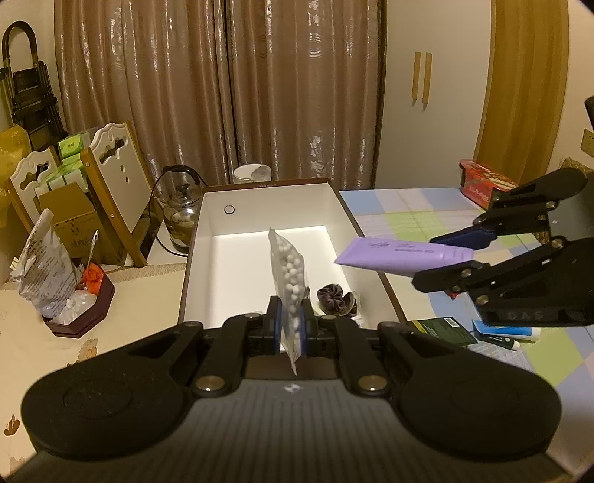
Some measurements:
[INFO] point [232, 230] distance from viewpoint: 55.9 cm
[INFO] point [371, 110] distance from viewpoint: 139.2 cm
[INFO] point [397, 237] distance from viewpoint: 56.5 cm
[INFO] point [106, 72] distance from viewpoint: 108.3 cm
[INFO] point [476, 74] distance from viewpoint: 61.9 cm
[INFO] point [406, 148] distance from viewpoint: 120.3 cm
[INFO] point [504, 357] distance to camera: 31.6 cm
